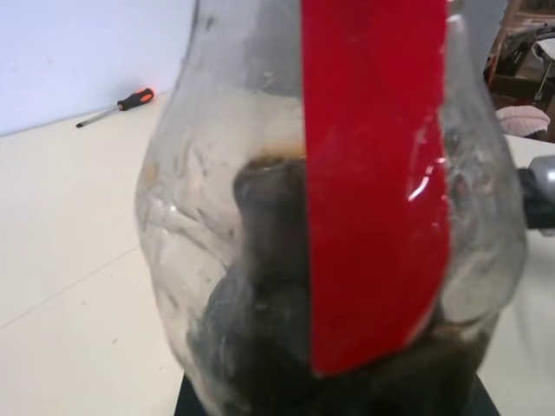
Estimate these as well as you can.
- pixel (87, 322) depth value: 244 mm.
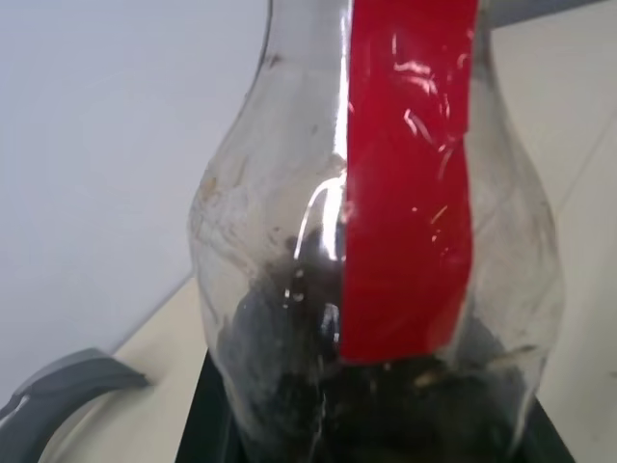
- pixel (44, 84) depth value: 414 mm.
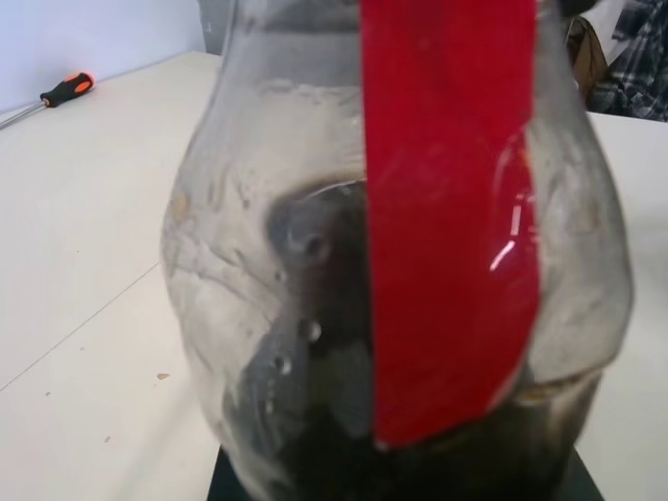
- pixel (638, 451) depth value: 199 mm.
